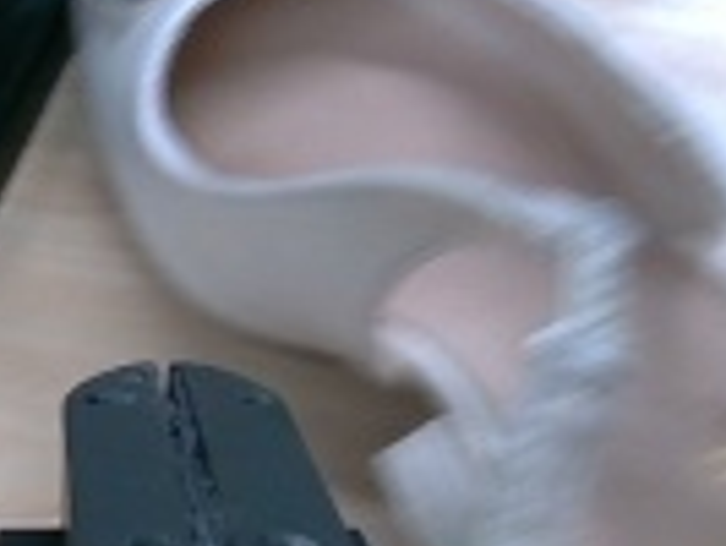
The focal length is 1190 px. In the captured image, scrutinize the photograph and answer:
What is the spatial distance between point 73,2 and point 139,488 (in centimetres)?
18.6

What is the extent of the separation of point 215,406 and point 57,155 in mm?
139

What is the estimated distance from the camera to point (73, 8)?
257 millimetres

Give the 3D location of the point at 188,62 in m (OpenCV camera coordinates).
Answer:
(-0.031, -0.037, 0.212)

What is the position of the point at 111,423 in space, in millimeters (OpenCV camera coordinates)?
(-24, 14, 112)

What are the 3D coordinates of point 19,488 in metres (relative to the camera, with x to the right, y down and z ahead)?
(-0.060, 0.038, 0.201)

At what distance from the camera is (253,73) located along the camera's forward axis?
0.724 ft

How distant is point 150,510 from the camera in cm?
8.8

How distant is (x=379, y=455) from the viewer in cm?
20.5

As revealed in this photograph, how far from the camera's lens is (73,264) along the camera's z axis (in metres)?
0.228

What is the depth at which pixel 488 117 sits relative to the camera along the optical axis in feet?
0.707

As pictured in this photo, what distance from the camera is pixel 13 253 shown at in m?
0.230

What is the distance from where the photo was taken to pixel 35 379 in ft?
0.701

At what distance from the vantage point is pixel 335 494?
0.663 ft

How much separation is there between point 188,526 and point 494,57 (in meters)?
0.144
